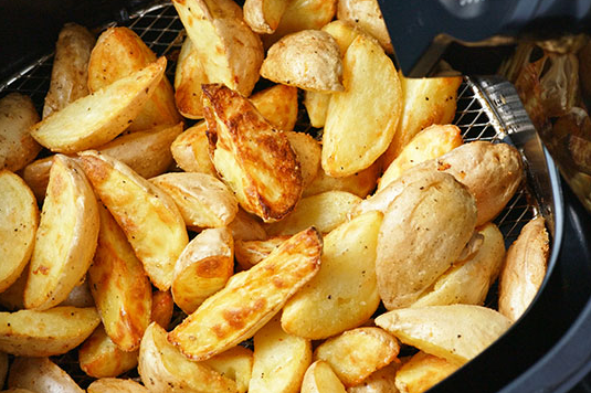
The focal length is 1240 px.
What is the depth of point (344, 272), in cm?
51.1
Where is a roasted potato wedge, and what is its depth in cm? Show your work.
Position in the image: (62, 236)
Endpoints: (46, 308), (77, 162)
Span in the image = sqrt((77 - 46)**2 + (308 - 162)**2) = 149 px
Actual span ~ 6.3 cm
Distance from the camera = focal length * actual span / span in the image = 1240 * 6.3 / 149 = 52.4 cm
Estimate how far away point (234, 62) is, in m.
0.572
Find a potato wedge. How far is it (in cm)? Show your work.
Position in the image: (122, 149)
Endpoints: (23, 178), (181, 133)
Span in the image = sqrt((181 - 23)**2 + (178 - 133)**2) = 164 px
Actual span ~ 7.6 cm
Distance from the camera = focal length * actual span / span in the image = 1240 * 7.6 / 164 = 57.5 cm
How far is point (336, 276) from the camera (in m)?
0.510
